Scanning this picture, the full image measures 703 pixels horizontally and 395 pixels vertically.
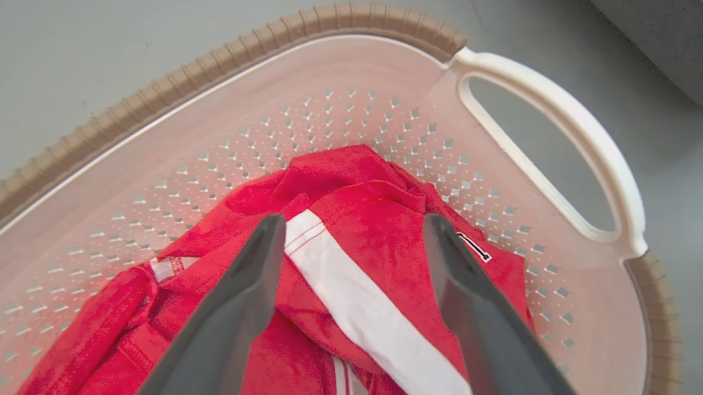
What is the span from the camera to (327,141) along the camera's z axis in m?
0.254

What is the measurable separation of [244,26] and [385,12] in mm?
222

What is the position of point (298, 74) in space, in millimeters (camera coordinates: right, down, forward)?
(-27, -64, 189)

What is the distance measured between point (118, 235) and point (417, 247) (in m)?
0.170

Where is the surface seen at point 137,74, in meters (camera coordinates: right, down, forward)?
(-0.188, -0.109, 0.321)

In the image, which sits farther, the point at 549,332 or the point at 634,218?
the point at 549,332

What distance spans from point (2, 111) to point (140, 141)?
25.0 cm

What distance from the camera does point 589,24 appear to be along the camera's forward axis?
0.359 meters

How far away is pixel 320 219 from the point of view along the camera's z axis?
0.708 ft

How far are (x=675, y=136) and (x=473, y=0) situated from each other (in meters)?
0.244

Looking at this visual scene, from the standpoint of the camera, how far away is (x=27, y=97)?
0.311 meters

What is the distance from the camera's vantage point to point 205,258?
213mm

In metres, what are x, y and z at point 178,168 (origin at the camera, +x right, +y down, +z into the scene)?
(-0.094, -0.016, 0.200)

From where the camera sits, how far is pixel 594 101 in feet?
1.105

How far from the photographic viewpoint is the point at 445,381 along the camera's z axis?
184mm

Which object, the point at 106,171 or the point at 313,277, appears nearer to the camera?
the point at 106,171

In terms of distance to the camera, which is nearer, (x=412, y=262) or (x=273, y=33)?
(x=273, y=33)

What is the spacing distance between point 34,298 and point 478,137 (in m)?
0.241

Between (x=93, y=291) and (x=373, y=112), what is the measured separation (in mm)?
198

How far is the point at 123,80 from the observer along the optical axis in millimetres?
320

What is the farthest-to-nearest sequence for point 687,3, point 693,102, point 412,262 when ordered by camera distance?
point 693,102
point 687,3
point 412,262

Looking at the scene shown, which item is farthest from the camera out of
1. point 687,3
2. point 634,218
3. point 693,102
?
point 693,102

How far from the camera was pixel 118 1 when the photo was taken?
1.107ft
